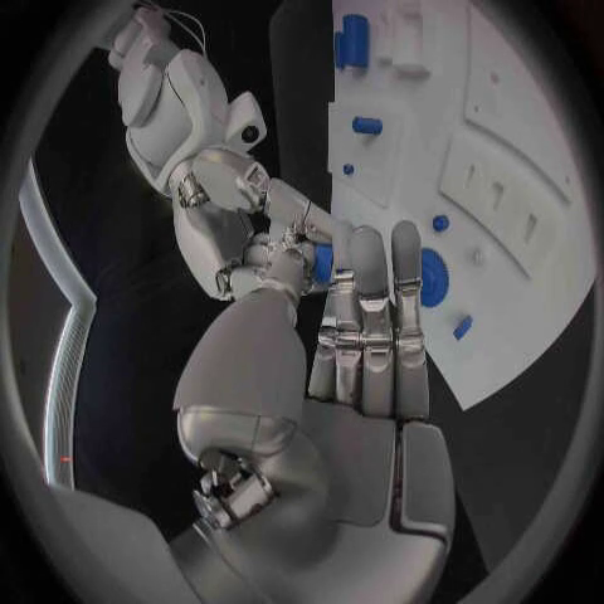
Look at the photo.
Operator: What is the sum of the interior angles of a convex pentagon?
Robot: The interior angles of a convex pentagon sum to 540 degrees.
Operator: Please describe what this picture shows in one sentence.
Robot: A fisheye view shows a grey robotic hand with metallic finger joints, another robotic hand and arm beyond it, and a white surface holding several blue parts against a dark background.
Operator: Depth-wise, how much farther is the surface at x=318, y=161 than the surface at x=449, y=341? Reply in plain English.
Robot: It's 16.0 cm deeper.
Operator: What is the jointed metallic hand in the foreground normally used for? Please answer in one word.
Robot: Grasping
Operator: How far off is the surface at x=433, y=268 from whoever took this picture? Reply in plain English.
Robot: Estimated at 15.4 cm.
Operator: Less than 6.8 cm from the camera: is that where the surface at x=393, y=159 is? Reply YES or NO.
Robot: NO
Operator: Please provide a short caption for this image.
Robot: Robotic hands work beside a white board with blue parts.
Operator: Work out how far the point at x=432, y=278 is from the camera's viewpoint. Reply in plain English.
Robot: Close to 15.7 cm.
